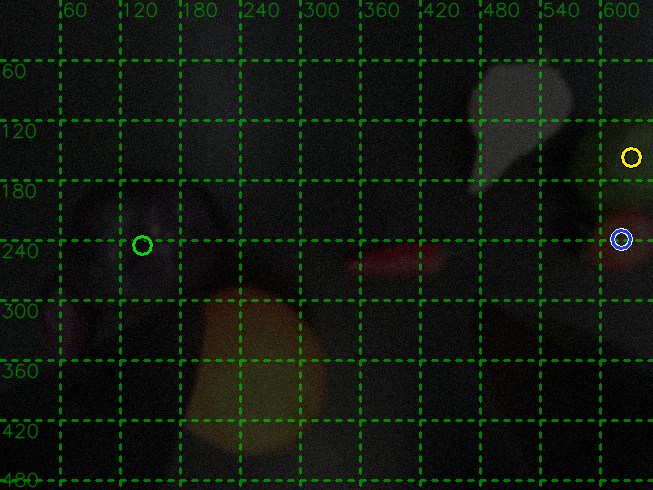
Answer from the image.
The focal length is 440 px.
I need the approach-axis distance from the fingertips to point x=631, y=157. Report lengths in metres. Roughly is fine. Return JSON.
{"estimate_m": 0.11}

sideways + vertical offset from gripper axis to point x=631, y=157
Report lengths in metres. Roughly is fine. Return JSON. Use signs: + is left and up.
{"left_m": -0.14, "up_m": 0.02}

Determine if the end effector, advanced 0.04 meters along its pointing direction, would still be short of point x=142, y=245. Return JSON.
{"estimate": true}

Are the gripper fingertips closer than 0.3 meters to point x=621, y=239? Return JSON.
{"estimate": true}

